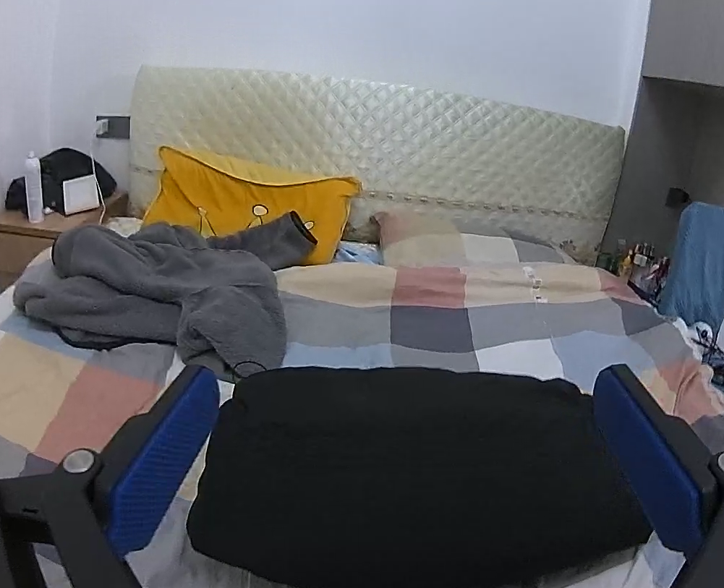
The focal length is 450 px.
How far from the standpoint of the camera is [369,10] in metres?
1.249

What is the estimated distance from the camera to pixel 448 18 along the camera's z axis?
1.262 metres

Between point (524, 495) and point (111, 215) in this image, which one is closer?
point (524, 495)

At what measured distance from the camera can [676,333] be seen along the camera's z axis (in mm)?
979

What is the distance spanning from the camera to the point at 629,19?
4.042ft

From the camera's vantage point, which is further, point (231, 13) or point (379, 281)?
point (231, 13)

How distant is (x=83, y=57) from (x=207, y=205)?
2.793ft

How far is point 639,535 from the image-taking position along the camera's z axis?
0.442m

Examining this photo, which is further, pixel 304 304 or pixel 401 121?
pixel 401 121

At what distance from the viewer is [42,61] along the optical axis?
1.198m

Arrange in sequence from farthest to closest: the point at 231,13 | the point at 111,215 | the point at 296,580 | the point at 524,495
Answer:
the point at 111,215 → the point at 231,13 → the point at 524,495 → the point at 296,580

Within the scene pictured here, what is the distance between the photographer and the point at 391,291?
105.8 centimetres

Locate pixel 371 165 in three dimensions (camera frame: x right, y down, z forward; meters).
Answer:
(0.027, -0.408, 1.388)

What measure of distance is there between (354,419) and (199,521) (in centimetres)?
20.8

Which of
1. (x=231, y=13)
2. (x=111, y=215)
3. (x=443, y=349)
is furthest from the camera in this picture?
(x=111, y=215)

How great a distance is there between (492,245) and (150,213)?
1.040m

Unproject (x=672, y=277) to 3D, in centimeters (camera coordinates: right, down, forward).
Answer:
(96.9, -2.5, 115.7)

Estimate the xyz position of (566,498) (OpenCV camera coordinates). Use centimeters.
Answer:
(22.0, 23.8, 42.6)

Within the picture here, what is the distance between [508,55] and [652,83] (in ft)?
1.946

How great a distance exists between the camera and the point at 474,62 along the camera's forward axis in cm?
132.7

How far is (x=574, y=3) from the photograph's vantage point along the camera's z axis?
1220 millimetres

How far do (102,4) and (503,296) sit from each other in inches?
67.16

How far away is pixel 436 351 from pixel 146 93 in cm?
122.2
